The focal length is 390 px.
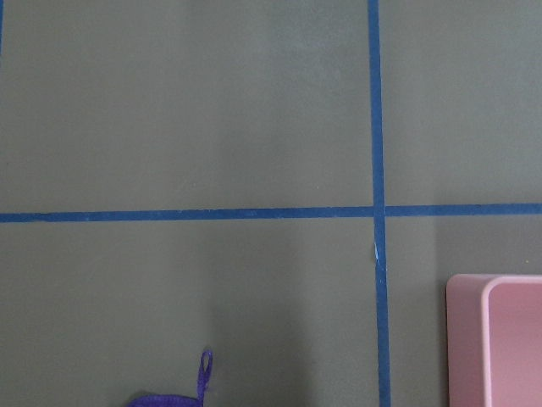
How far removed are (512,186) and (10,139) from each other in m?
0.503

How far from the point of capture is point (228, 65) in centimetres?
39.4

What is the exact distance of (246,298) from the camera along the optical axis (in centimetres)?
37.5

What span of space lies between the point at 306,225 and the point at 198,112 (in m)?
0.157

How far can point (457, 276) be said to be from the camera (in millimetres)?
339

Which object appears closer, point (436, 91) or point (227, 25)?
point (436, 91)

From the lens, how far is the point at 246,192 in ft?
1.255

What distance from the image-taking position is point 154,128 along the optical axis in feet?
1.305

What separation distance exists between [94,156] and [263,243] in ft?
0.647

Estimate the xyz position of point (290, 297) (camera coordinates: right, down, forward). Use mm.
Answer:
(17, 90, 370)

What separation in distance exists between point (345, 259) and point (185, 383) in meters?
0.193

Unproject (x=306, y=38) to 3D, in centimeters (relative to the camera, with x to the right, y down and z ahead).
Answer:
(3.4, -16.2, 38.7)

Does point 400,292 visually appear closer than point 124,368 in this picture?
Yes

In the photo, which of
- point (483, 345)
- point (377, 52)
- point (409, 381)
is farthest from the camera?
point (377, 52)

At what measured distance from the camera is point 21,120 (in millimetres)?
416

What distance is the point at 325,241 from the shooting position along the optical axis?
1.215 feet

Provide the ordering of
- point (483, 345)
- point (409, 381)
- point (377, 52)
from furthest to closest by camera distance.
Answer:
point (377, 52) → point (409, 381) → point (483, 345)

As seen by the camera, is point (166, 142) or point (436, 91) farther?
point (166, 142)

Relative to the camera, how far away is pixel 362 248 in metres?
0.366

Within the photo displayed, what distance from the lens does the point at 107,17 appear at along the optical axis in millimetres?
413

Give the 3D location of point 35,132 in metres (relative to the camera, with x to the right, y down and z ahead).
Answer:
(-0.250, -0.073, 0.413)

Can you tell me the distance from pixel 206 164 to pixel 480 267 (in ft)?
0.898

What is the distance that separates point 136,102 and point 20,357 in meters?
0.285
